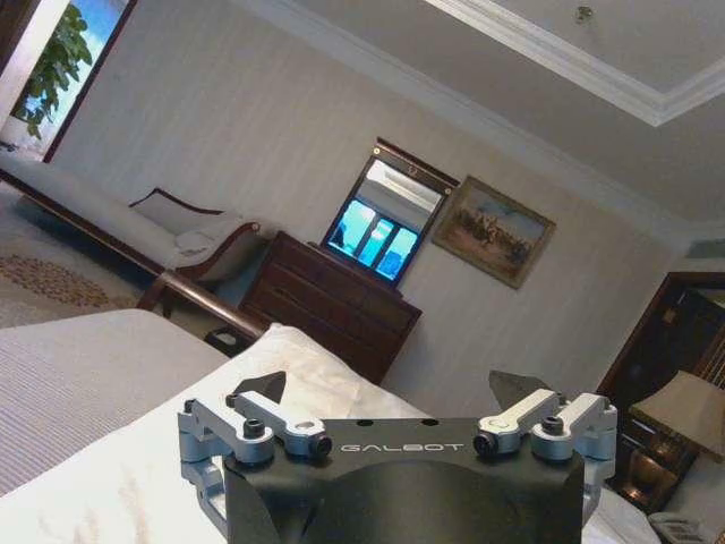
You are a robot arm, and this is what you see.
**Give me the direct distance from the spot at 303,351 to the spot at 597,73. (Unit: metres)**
That's roughly 2.321 metres.

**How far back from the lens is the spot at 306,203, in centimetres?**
The camera is 361.0 centimetres from the spot at 306,203.

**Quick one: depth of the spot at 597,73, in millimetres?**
It's 2517 millimetres away.

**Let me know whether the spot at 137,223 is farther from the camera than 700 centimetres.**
Nope

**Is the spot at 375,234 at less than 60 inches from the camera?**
Nope

